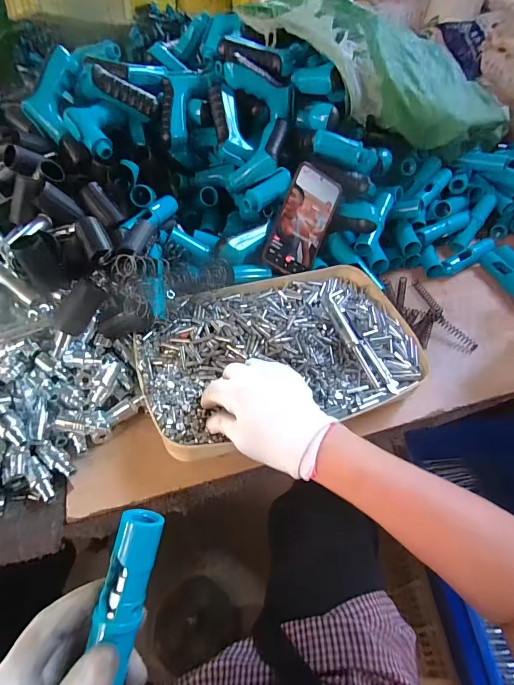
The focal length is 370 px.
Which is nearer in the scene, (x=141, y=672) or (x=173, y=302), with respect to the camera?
(x=141, y=672)

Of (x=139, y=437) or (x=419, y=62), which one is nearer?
(x=139, y=437)

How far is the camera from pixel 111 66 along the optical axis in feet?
1.955

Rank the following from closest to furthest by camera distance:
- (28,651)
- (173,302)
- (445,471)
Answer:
1. (28,651)
2. (173,302)
3. (445,471)

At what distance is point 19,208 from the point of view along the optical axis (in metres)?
0.488

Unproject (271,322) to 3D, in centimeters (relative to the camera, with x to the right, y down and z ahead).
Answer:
(1.8, -2.4, 46.3)

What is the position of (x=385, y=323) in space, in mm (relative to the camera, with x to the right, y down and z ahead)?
(172, -26, 500)

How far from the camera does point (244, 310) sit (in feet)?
1.571

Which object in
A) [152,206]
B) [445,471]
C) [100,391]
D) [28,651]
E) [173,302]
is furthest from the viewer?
[445,471]

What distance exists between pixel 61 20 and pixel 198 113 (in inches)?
79.96

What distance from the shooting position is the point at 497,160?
2.240 feet

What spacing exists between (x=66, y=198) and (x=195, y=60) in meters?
0.415

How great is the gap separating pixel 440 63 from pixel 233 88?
1.189 feet

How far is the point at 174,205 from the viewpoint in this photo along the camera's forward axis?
1.920 ft

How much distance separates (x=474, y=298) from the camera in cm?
60.5

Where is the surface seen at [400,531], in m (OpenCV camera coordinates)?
(0.121, 0.159, 0.314)

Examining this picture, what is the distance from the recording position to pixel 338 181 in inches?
22.93

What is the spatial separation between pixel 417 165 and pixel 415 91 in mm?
146

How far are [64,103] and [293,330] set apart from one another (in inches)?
21.04

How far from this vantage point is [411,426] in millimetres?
462

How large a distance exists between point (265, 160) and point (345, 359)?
319 mm

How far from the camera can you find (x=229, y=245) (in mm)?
518

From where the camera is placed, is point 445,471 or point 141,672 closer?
point 141,672
